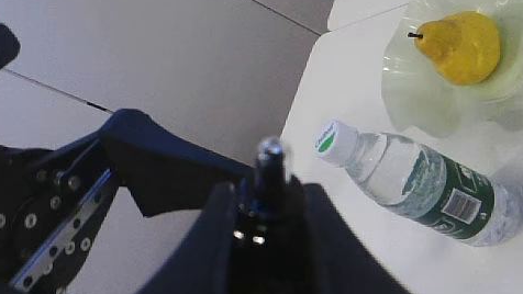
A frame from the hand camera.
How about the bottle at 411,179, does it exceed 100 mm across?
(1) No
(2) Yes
(1) No
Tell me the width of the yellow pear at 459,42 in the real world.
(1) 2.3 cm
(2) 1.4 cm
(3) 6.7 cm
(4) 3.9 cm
(3) 6.7 cm
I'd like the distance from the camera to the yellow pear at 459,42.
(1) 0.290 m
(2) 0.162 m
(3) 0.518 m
(3) 0.518 m
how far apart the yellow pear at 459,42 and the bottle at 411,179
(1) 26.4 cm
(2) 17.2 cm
(2) 17.2 cm
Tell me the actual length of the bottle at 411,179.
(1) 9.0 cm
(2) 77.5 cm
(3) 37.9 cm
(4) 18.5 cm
(4) 18.5 cm
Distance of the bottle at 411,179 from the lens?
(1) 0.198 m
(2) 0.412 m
(2) 0.412 m
